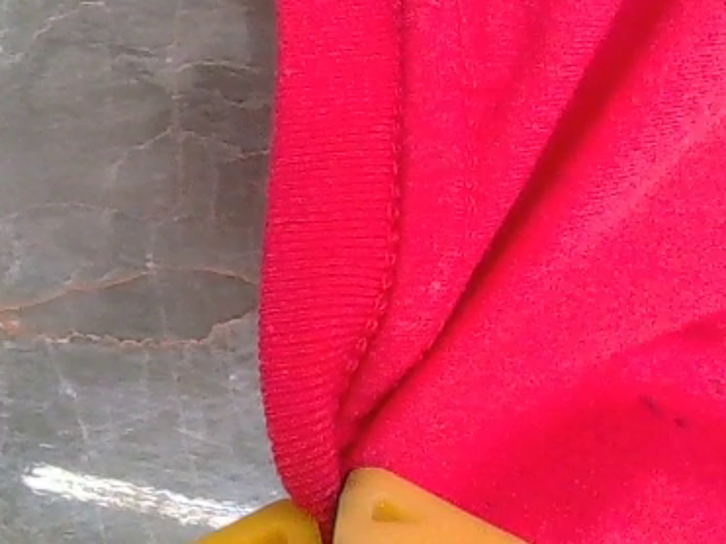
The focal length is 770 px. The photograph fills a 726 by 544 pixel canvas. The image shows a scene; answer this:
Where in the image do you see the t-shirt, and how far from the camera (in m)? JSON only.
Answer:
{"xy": [584, 157], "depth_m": 0.142}

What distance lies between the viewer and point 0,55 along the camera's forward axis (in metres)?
0.153

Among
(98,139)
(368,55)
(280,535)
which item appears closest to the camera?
(280,535)

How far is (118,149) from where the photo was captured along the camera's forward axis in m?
0.161

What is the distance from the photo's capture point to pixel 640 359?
15.0 centimetres

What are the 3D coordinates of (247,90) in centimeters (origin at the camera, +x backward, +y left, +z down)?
(-16.4, 2.5, -3.9)

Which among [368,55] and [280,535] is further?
[368,55]

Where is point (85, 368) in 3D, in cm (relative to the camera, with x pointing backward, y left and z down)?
(-16.9, 6.2, 2.2)

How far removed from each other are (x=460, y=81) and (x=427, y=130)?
0.048ft

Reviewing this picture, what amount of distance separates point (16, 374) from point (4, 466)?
0.86 inches

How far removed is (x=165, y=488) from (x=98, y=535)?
1.9cm

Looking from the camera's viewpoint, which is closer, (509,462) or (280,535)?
(280,535)

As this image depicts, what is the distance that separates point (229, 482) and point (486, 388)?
77 mm

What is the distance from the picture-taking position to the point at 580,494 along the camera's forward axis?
14.2 centimetres

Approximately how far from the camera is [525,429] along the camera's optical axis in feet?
0.457

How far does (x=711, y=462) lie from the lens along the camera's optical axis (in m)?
0.152

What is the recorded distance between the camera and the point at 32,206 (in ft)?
0.526

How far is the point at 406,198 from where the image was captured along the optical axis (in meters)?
0.121
